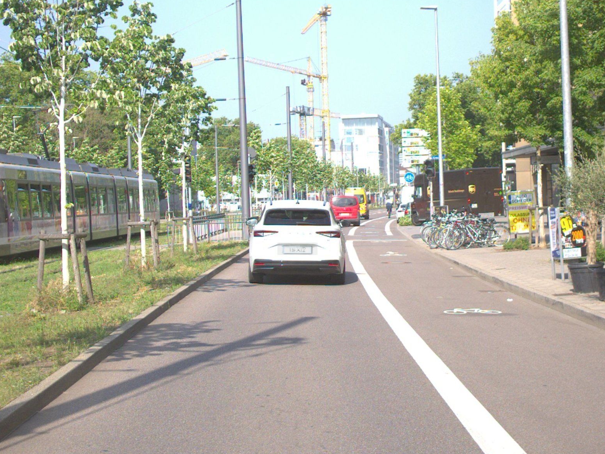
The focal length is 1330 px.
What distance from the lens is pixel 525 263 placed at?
30279 millimetres

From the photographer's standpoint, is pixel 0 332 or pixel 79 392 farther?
pixel 0 332

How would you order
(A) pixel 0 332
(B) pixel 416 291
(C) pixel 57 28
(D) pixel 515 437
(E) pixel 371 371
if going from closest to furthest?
(D) pixel 515 437 < (E) pixel 371 371 < (A) pixel 0 332 < (C) pixel 57 28 < (B) pixel 416 291

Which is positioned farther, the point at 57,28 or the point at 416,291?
the point at 416,291

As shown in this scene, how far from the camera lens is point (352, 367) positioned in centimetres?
1255

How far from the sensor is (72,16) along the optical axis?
741 inches

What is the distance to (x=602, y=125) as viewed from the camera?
3571 centimetres

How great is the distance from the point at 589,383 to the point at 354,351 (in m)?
3.20

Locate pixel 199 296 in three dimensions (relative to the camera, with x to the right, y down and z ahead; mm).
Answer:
(-1682, 1126, 21743)

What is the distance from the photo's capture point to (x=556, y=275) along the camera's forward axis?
2506 centimetres

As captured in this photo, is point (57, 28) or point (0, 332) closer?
point (0, 332)

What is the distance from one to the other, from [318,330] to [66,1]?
20.5 ft

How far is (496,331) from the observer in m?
16.1

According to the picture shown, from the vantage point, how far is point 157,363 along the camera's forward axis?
12.7 meters

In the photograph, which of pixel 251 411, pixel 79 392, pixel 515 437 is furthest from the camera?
pixel 79 392

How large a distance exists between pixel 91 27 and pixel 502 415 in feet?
37.1

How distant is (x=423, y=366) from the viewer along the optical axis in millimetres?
12529

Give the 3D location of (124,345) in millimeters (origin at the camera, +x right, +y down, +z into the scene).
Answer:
(-1836, 1213, 13755)

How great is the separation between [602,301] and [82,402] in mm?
10365

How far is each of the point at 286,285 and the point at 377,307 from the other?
5395mm

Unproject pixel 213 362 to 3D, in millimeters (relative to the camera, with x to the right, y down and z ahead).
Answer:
(-857, 1296, 12824)

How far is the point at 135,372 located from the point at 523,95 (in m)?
24.6

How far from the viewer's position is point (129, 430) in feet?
29.6
